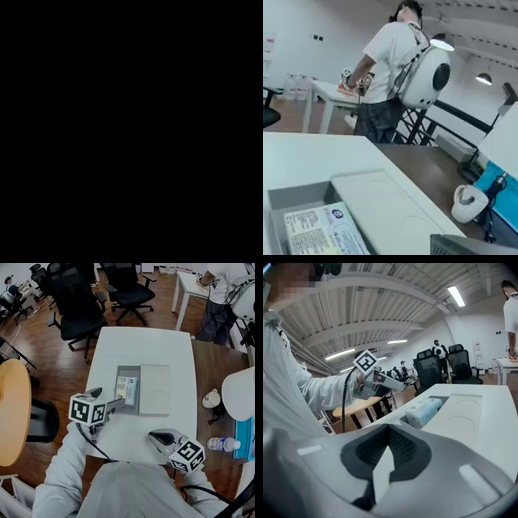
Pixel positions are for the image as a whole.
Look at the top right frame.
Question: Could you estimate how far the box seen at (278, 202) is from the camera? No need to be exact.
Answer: 24 centimeters

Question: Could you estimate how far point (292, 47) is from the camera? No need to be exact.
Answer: 276 centimeters

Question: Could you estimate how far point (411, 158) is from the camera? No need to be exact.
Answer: 80 centimeters

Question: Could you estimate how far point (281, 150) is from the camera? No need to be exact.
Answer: 42 centimeters

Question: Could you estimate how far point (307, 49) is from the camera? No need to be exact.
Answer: 297 centimeters

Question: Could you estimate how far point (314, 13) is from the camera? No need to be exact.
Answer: 285 centimeters

